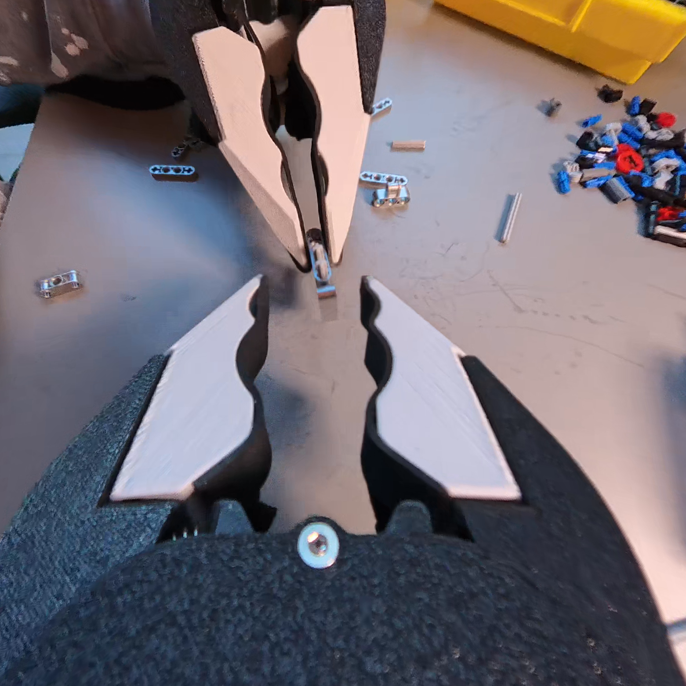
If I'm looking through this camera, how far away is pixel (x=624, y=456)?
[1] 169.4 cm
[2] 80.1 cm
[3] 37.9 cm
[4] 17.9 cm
[4]
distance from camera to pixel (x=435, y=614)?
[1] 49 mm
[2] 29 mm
[1]
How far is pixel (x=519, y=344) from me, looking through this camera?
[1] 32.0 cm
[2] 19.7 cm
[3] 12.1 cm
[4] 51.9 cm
[2]
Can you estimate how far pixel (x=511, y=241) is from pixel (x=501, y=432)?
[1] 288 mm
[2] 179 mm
[2]
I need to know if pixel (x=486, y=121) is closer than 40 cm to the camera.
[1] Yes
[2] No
[1]
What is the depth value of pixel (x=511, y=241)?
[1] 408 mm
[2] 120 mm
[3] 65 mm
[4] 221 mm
[4]
